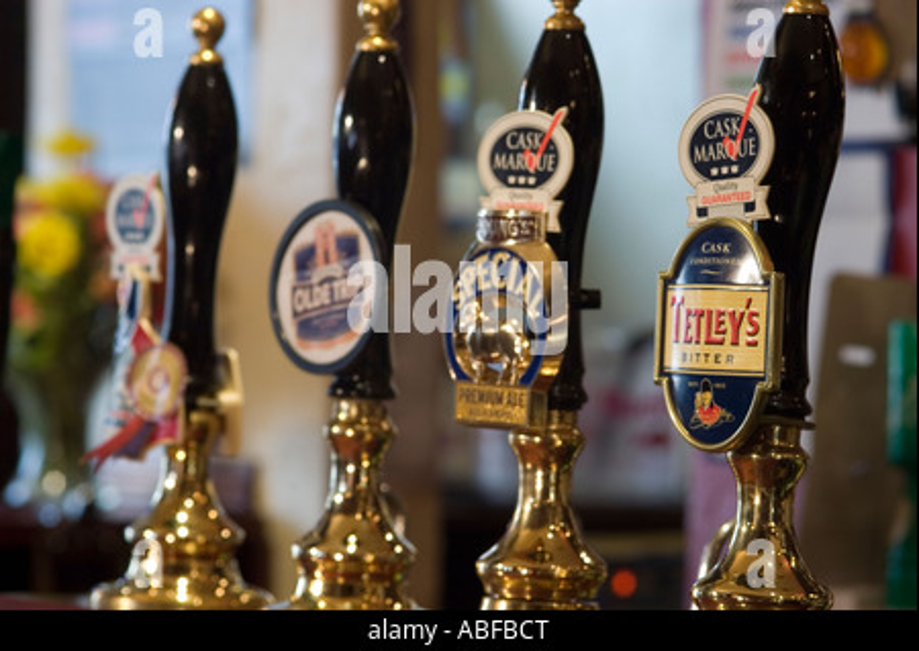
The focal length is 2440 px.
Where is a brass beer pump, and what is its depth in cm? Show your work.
Position in the image: (192, 356)
Opposite edges: (180, 609), (209, 9)
Span in pixels = √((209 - 180)² + (609 - 9)²) = 601 px
Physical span ≈ 43.7 cm
Distance = focal length · physical span / span in pixels = 2440 · 43.7 / 601 = 177.4 cm
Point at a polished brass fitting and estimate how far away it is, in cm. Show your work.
Position in the image: (184, 539)
Opposite edges: (172, 609), (205, 411)
Span in pixels = √((205 - 172)² + (609 - 411)²) = 201 px
Physical span ≈ 14.5 cm
Distance = focal length · physical span / span in pixels = 2440 · 14.5 / 201 = 176.0 cm
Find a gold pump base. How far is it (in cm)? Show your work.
Position in the image: (354, 523)
Opposite edges: (350, 609), (362, 401)
Span in pixels = √((362 - 350)² + (609 - 401)²) = 208 px
Physical span ≈ 14.4 cm
Distance = focal length · physical span / span in pixels = 2440 · 14.4 / 208 = 168.9 cm
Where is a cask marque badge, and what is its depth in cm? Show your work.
Position in the image: (728, 158)
Opposite edges: (726, 217), (732, 96)
Span in pixels = √((732 - 726)² + (217 - 96)²) = 121 px
Physical span ≈ 7.6 cm
Distance = focal length · physical span / span in pixels = 2440 · 7.6 / 121 = 153.3 cm
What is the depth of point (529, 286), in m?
1.562
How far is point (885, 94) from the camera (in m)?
2.595
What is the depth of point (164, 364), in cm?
177.2
